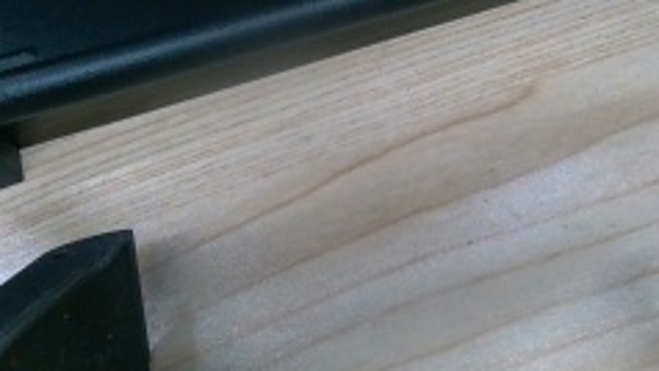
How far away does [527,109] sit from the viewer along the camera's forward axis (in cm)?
11.7

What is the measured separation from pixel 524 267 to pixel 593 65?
0.048m

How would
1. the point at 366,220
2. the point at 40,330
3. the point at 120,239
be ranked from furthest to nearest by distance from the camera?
the point at 366,220
the point at 120,239
the point at 40,330

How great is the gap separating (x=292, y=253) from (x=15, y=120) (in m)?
0.051

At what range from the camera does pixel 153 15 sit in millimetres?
116

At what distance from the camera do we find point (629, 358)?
0.092 metres

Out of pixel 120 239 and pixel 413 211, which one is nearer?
pixel 120 239

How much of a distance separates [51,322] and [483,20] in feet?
0.332

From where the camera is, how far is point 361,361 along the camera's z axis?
0.094 m

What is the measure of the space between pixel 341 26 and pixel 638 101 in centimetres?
6.0

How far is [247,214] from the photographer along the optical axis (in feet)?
0.355

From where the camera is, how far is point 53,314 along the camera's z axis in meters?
0.068

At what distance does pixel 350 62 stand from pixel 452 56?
0.021 m

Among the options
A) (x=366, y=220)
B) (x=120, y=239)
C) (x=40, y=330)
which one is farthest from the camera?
(x=366, y=220)

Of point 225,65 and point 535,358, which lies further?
point 225,65

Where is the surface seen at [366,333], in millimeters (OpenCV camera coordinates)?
(6, 24, 96)

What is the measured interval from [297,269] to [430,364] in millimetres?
27

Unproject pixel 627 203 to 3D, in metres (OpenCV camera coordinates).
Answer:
(0.054, 0.003, 0.105)

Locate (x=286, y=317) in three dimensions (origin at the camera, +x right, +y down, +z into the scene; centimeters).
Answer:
(-0.7, 2.2, 9.8)

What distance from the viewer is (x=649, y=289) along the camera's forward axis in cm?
9.7

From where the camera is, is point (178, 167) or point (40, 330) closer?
point (40, 330)

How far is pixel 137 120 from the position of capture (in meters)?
0.119

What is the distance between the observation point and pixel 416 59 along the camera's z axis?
124 mm
